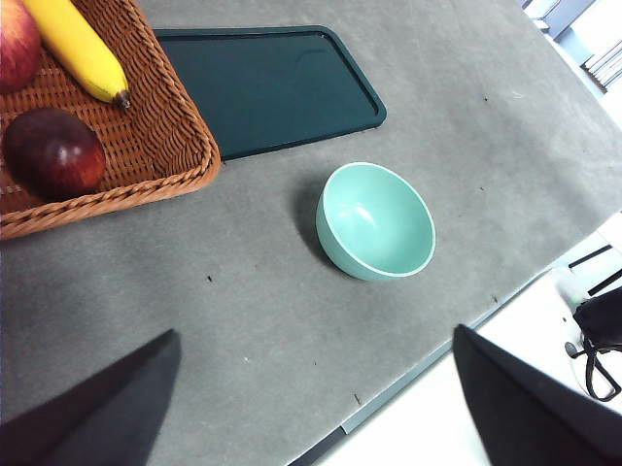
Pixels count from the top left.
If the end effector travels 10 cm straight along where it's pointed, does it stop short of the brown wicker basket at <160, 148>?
Yes.

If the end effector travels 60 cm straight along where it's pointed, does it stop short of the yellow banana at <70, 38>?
No.

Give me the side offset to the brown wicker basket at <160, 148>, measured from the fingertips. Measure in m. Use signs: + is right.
-0.135

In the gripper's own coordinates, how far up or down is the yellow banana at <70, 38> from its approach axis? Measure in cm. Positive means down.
-9.4

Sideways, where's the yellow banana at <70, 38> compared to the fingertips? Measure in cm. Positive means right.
-20.2

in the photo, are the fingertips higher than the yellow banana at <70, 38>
No.

